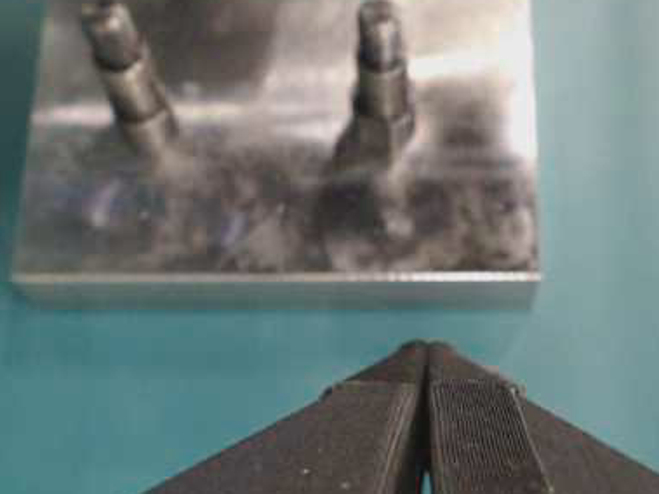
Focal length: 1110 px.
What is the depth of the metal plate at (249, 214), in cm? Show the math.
Real size: about 14.5 cm
Opposite edges: (30, 146), (534, 140)
Size in the image = sqrt((534 - 30)^2 + (146 - 140)^2) = 504 px
Depth = focal length * real size / size in the image = 1110 * 14.5 / 504 = 31.9 cm
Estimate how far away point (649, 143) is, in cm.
34.4
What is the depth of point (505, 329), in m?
0.323
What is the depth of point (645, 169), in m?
0.341
